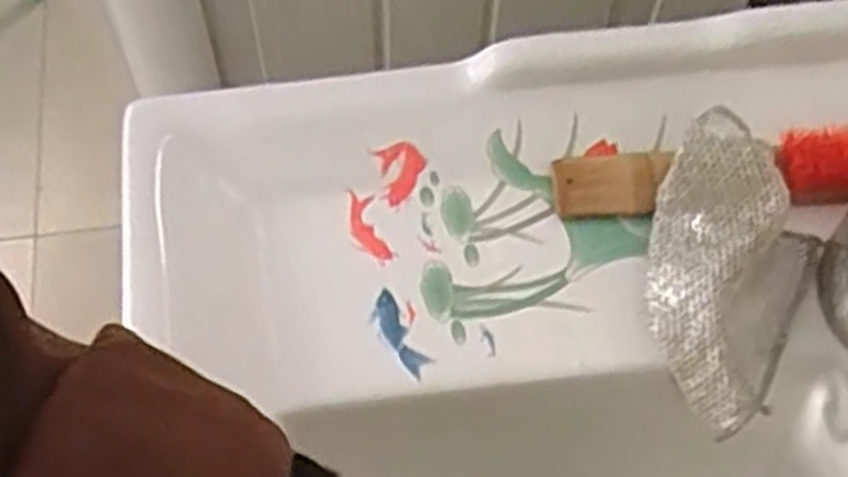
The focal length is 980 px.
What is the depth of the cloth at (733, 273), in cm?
45.9
